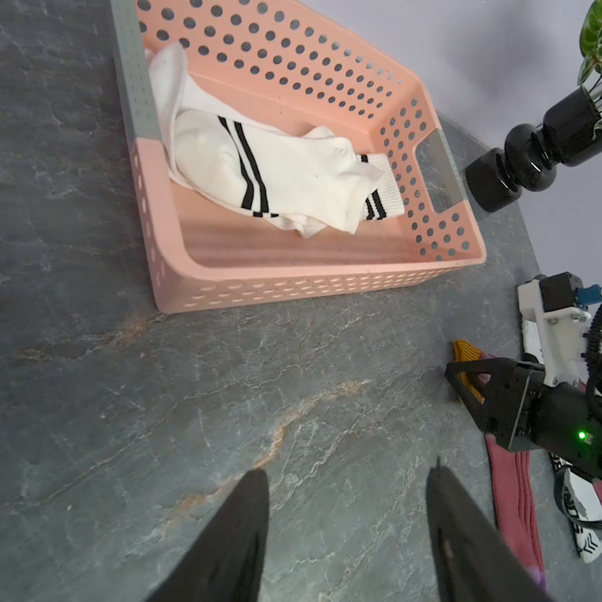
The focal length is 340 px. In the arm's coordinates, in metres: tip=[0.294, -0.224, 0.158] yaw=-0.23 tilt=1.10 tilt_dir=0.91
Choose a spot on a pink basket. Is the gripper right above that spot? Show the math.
Pink basket: pixel (308, 76)
Where the gripper would land: (186, 485)
Gap right in the picture ≈ 0.032 m
Gap up in the picture ≈ 0.323 m
Picture right, in the arm's axes = (cos(yaw), sin(yaw)) = (cos(-0.23), sin(-0.23)) = (0.974, -0.228)
Picture up, in the arm's axes = (-sin(yaw), cos(yaw)) = (0.228, 0.974)
Move = gap right · picture right + gap up · picture up = 0.032 · (0.974, -0.228) + 0.323 · (0.228, 0.974) = (0.105, 0.307) m
New position = tip + move = (0.294, -0.224) + (0.105, 0.307) = (0.399, 0.083) m
Distance to move = √(0.105² + 0.307²) = 0.324 m
Lined up (within 0.02 m)? 0.324 ≥ 0.02, so no
